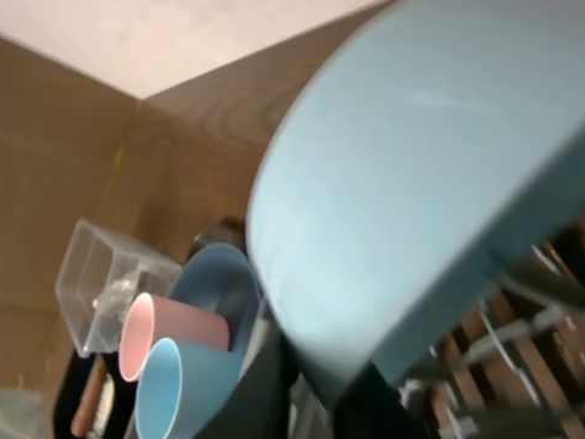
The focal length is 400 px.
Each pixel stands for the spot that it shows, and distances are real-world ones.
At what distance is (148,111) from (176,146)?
0.318 m

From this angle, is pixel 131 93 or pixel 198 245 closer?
pixel 198 245

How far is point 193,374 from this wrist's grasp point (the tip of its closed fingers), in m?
0.212

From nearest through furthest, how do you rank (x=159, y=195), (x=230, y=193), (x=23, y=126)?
(x=230, y=193)
(x=159, y=195)
(x=23, y=126)

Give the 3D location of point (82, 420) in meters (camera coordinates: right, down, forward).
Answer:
(-0.330, 0.315, 0.626)

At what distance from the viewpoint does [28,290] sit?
3.300 ft

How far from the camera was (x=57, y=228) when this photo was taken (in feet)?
3.365

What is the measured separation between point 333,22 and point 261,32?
0.121m

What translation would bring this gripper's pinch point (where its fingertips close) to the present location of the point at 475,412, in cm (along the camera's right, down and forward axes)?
(9.1, 6.4, 10.2)

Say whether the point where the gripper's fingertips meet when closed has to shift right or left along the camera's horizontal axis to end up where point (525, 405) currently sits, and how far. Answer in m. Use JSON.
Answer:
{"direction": "right", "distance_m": 0.108}

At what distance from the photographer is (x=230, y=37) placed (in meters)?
0.546

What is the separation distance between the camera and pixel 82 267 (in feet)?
2.331

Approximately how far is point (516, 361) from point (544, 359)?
0.50 inches

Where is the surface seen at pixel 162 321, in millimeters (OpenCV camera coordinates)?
(-111, 87, 342)

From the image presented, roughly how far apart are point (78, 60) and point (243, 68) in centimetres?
54.5

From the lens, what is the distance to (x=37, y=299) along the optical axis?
3.343 ft

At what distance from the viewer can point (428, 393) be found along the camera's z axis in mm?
221

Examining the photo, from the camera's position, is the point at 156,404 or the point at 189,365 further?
the point at 156,404

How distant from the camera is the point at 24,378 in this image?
1.016 meters

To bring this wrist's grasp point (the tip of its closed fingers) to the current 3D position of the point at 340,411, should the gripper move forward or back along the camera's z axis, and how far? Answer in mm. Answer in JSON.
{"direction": "back", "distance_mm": 33}

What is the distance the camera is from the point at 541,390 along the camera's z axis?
17.9 centimetres

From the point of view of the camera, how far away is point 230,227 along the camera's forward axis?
0.469m

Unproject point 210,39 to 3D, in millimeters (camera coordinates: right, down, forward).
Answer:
(-119, -261, 573)

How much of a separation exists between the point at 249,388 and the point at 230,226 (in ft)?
1.332

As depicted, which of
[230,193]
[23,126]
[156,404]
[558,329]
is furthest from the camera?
[23,126]

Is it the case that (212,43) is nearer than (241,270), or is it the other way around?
(241,270)

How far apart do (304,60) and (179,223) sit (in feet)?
0.994
